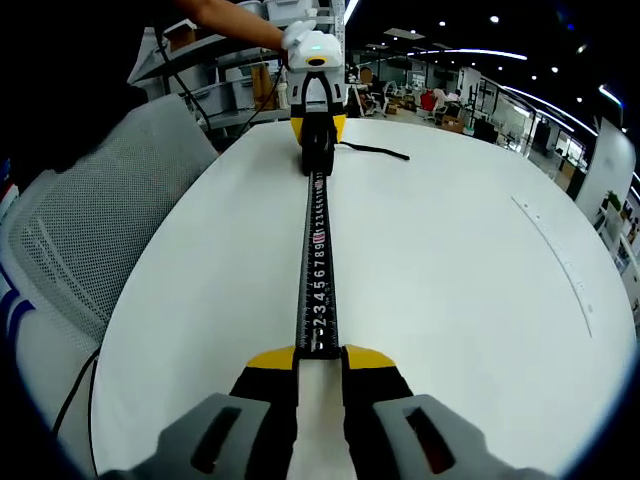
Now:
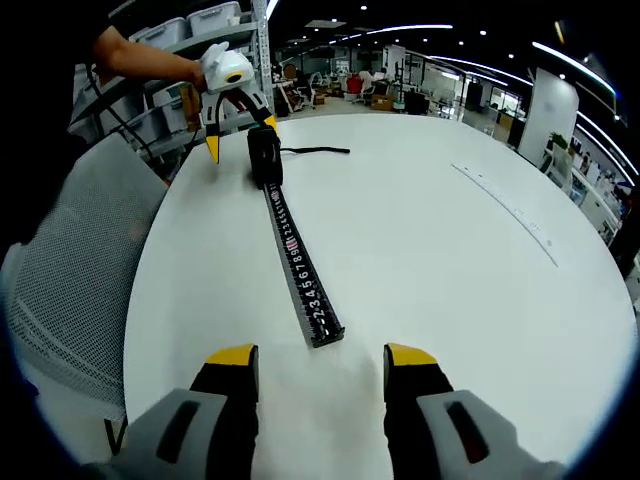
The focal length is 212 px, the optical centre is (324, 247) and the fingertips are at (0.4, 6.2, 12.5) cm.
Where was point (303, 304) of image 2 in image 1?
[306, 306]
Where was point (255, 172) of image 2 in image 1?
[304, 157]
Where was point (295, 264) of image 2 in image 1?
[315, 259]
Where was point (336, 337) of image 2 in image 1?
[330, 355]
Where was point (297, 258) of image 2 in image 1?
[319, 253]
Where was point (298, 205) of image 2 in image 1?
[341, 201]
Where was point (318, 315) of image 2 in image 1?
[319, 323]
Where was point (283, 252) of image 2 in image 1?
[307, 243]
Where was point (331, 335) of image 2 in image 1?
[324, 351]
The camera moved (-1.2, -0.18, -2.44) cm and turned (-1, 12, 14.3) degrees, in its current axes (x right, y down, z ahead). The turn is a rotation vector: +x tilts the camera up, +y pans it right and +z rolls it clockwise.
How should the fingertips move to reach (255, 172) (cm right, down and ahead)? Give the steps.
In image 1: (304, 157)
Lens distortion: too large to triangulate
Depth ≈ 28.3 cm
Right of the camera ≈ -9.9 cm
Down from the camera ≈ -10.9 cm
From the fingertips = (right, down, depth) - fingertips = (-9.9, -10.9, 28.3) - (0.4, 6.2, 12.5) = (-10.3, -17.1, 15.8) cm
Between the fingers? no
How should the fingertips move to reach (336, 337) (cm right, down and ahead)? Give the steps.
In image 1: (330, 355)
Lens distortion: too large to triangulate
Depth ≈ 14.1 cm
Right of the camera ≈ 0.9 cm
Down from the camera ≈ 6.4 cm
From the fingertips = (right, down, depth) - fingertips = (0.9, 6.4, 14.1) - (0.4, 6.2, 12.5) = (0.5, 0.2, 1.6) cm
Between the fingers? no
